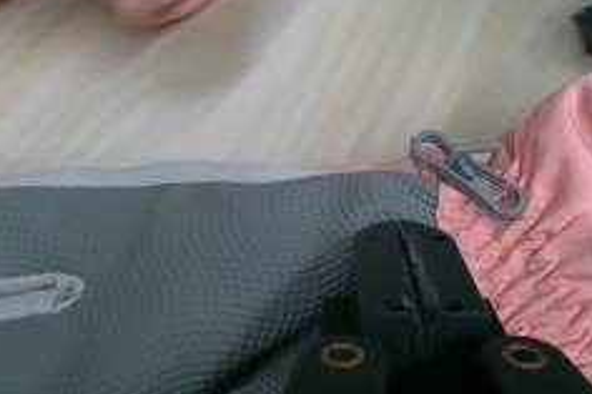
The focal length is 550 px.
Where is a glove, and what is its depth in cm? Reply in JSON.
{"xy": [68, 262], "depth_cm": 11.5}
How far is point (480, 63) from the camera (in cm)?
16.9
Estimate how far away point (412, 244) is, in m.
0.106
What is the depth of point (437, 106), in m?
0.162
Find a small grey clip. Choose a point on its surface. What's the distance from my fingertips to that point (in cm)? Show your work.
Where the fingertips would meet: pixel (397, 269), depth ~ 11.4 cm
Small grey clip: pixel (475, 176), depth ~ 14.5 cm
Ahead = object depth - fingertip depth = 14.5 - 11.4 = 3.1 cm
Right of the fingertips ~ 2.3 cm
Down from the fingertips ~ -2.3 cm
Distance = sqrt(ahead**2 + right**2 + down**2) = sqrt(3.1**2 + 2.3**2 + (-2.3)**2) = 4.5 cm
